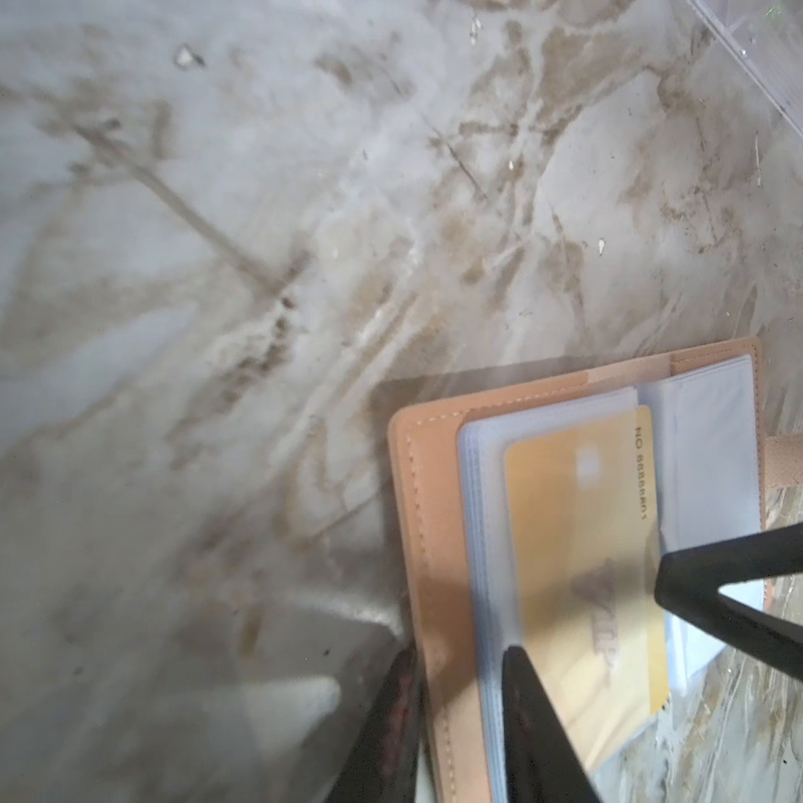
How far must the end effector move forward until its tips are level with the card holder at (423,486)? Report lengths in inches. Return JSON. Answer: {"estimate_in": 0.5}
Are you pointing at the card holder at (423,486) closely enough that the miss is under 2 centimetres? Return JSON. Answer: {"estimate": false}
